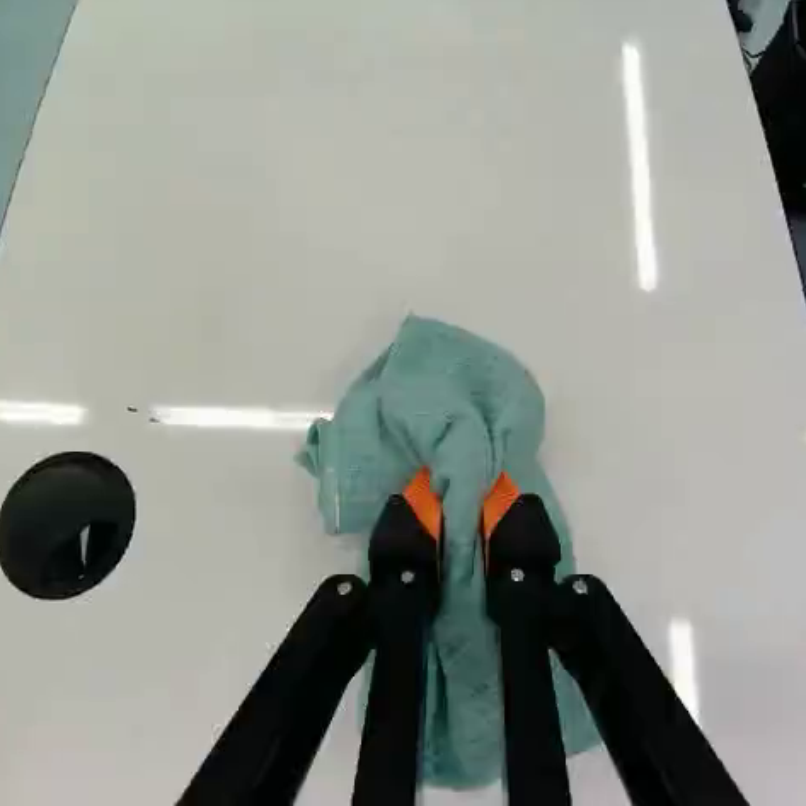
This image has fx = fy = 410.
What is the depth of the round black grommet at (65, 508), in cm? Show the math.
Actual size ~ 9.1 cm
Endpoints: (65, 452), (65, 598)
Apparent size = 598 - 452 = 146 px
Distance from the camera = focal length * actual size / apparent size = 410 * 9.1 / 146 = 25.6 cm
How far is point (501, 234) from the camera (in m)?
0.301
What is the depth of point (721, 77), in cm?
33.8
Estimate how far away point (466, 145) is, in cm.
31.8
